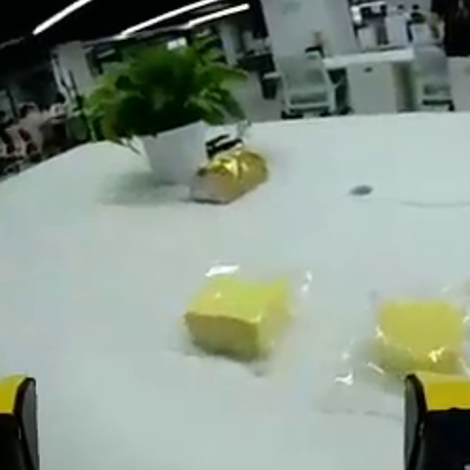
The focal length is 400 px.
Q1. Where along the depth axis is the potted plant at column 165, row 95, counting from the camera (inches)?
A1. 31.7 in.

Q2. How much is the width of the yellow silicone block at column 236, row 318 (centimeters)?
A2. 9.6 cm.

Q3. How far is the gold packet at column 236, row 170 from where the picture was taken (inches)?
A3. 29.4 in.

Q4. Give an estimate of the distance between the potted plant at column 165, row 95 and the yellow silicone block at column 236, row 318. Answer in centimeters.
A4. 58.0 cm.

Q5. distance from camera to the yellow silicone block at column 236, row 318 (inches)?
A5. 13.8 in.

